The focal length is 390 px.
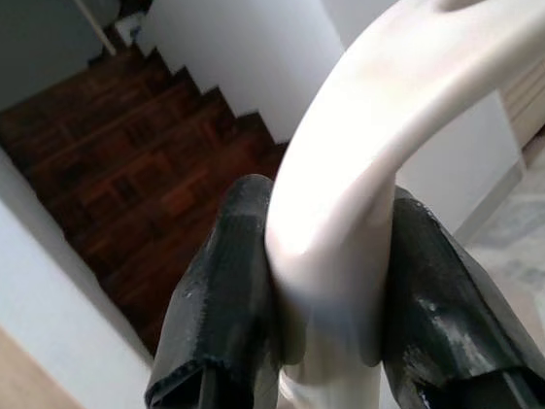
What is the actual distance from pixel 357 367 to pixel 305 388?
0.034 ft

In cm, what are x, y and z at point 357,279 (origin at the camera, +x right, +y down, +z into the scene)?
(1.4, 1.2, 6.3)

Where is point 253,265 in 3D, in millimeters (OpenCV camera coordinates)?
(-3, 9, 59)

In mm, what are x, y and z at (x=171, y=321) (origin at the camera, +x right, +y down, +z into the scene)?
(-15, 17, 58)

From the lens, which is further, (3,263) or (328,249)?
(3,263)

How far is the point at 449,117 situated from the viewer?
0.066 meters

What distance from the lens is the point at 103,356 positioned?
0.808 metres

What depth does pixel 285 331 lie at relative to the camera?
6.4 cm

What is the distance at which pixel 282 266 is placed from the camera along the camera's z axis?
61mm

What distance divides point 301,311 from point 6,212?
0.880 meters

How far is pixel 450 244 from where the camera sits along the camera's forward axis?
0.067m

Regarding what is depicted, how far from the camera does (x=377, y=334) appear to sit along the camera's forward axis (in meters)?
0.072

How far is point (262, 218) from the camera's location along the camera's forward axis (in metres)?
0.066

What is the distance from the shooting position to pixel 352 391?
7.3cm

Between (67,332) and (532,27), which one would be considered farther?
(67,332)

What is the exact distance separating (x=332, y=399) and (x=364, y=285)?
2.4cm

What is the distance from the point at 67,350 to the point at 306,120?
2.913ft

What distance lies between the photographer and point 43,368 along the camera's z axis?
30.29 inches

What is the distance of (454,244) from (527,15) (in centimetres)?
3.7
